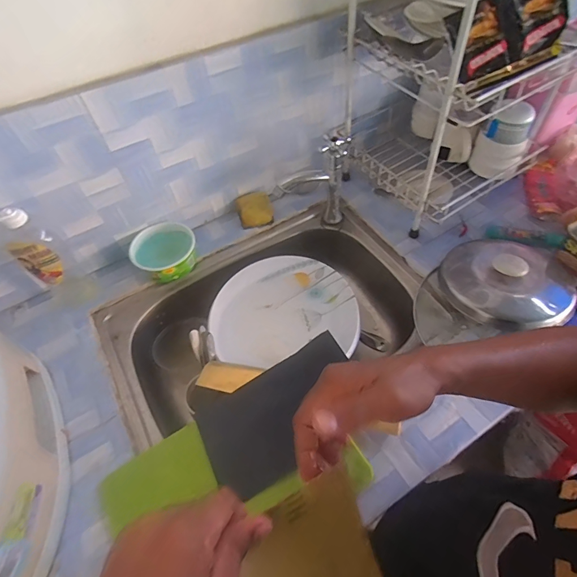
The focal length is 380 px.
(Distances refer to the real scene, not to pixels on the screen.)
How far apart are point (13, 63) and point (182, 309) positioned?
16.78 inches

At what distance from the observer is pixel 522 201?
0.76 m

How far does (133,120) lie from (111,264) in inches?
11.03

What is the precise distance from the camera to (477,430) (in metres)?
0.51

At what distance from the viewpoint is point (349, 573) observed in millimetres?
307

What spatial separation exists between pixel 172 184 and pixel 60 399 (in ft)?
1.27

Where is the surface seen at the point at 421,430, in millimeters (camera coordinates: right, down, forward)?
(183, 193, 520)

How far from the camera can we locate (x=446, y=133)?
733 millimetres

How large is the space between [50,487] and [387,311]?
0.61 meters

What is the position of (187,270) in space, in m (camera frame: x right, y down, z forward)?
(-0.185, -0.035, 0.723)

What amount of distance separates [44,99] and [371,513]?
0.67 meters

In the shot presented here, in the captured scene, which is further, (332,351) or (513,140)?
(513,140)

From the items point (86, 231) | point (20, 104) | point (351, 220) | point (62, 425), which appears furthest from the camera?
point (351, 220)

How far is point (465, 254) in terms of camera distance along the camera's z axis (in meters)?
0.67

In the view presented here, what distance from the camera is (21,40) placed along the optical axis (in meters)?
0.48

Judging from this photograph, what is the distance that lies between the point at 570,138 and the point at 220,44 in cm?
73.7

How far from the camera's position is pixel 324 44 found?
0.65 m

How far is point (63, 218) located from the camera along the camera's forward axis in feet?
2.10

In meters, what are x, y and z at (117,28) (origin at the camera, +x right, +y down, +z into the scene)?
(-0.223, -0.342, 0.509)

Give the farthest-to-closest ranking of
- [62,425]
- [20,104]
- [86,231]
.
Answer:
[86,231] > [62,425] > [20,104]

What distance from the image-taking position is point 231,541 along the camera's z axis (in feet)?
0.84

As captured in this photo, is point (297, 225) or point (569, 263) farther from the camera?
point (297, 225)
